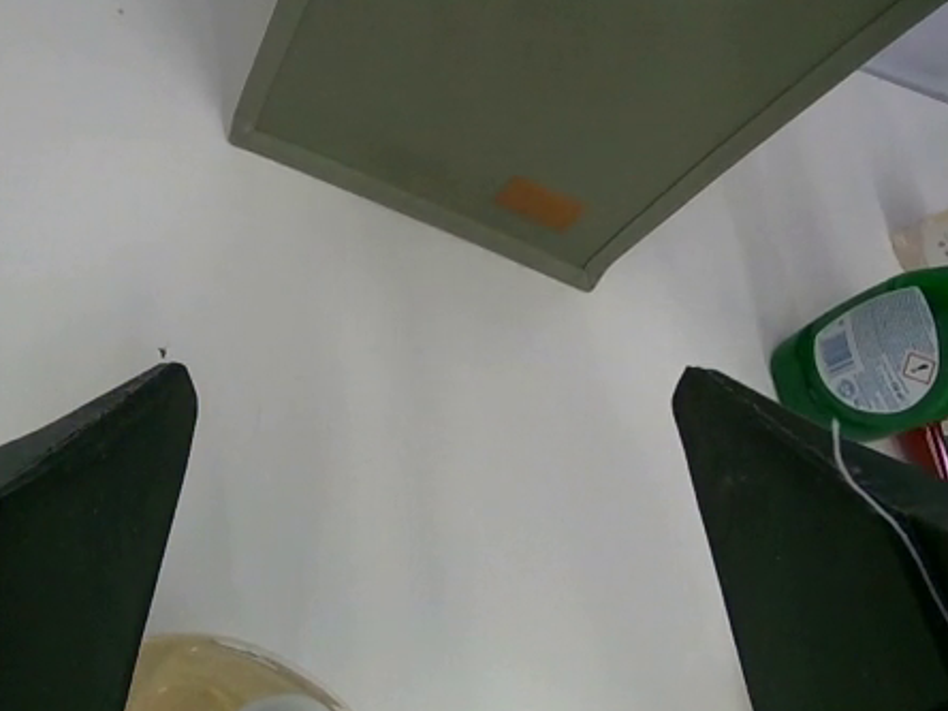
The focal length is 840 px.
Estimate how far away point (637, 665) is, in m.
0.441
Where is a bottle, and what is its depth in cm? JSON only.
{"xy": [910, 351], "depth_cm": 50.1}
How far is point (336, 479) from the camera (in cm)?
41.5
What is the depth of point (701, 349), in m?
0.565
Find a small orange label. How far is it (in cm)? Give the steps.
Pixel: (526, 197)
Edges: (504, 188), (576, 220)
Size in pixels = √((576 − 504)² + (220 − 188)²) = 79 px
Physical size ≈ 4.8 cm
Depth = focal length × physical size / size in pixels = 840 × 4.8 / 79 = 51.0 cm
